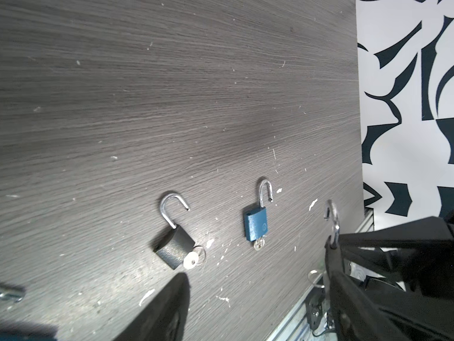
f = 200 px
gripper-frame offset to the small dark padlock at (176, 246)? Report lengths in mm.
left by 80 mm, then down by 65 mm, then forward by 87 mm
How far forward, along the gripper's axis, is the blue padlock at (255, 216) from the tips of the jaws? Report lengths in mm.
about 157 mm
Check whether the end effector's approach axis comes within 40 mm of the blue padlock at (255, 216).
no
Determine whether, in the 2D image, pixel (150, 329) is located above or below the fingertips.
below
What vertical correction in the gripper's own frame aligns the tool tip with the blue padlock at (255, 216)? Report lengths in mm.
down by 87 mm
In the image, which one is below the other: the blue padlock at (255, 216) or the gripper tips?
the gripper tips
